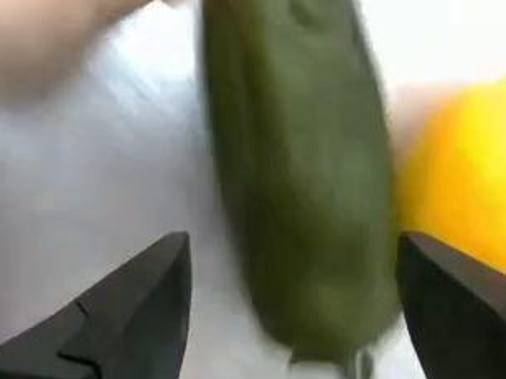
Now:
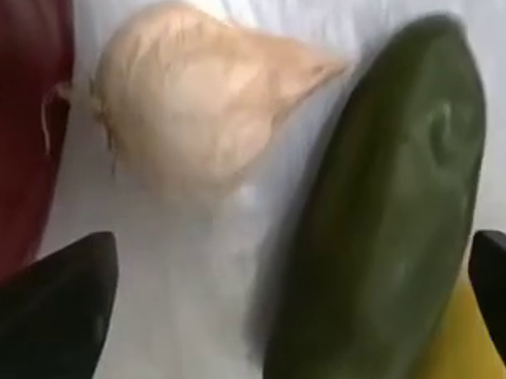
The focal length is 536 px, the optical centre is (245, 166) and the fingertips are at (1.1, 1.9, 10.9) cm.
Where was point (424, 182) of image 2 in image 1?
[307, 60]
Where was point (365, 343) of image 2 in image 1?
[328, 243]
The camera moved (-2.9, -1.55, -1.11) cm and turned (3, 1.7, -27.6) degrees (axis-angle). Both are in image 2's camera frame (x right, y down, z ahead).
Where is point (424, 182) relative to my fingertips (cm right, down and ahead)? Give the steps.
Match in image 1: (307, 60)
Lens distortion: small
With the camera's turn undone = (307, 60) rotated by (-3, -1.7, 27.6) degrees = (326, 125)
Shift in x = 326 - 424 = -98 px
Pixels from centre = 326 - 245 = 81 px
Depth = (focal length · move right - pixels from centre · move ahead) / shift = (536 · (-2.9) - 81 · (-1.11)) / (-98) = (-1554.4 - (-89.91)) / (-98) = -1464.49 / (-98) = 14.9 cm
Right of the camera = (x - centre x) · depth / focal length = (424 - 245) · 14.9 / 536 = 5.0 cm
Down from the camera = (y - centre y) · depth / focal length = (182 - 166) · 14.9 / 536 = 0.4 cm
From the fingertips = (right, down, depth) - fingertips = (5.0, 0.4, 14.9) - (1.1, 1.9, 10.9) = (3.9, -1.5, 4.0) cm
Is that point where the fingertips would close? no
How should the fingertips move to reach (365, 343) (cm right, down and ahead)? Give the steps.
Match in image 1: (328, 243)
Lens distortion: small
With the camera's turn undone = (328, 243) rotated by (-3, -1.7, 27.6) degrees = (261, 297)
Shift in x = 261 - 365 = -104 px
Pixels from centre = 261 - 245 = 16 px
Depth = (focal length · move right - pixels from centre · move ahead) / shift = (536 · (-2.9) - 16 · (-1.11)) / (-104) = (-1554.4 - (-17.76)) / (-104) = -1536.64 / (-104) = 14.8 cm
Right of the camera = (x - centre x) · depth / focal length = (365 - 245) · 14.8 / 536 = 3.3 cm
Down from the camera = (y - centre y) · depth / focal length = (343 - 166) · 14.8 / 536 = 4.9 cm
From the fingertips = (right, down, depth) - fingertips = (3.3, 4.9, 14.8) - (1.1, 1.9, 10.9) = (2.2, 3.0, 3.9) cm
Is that point where the fingertips would close? no
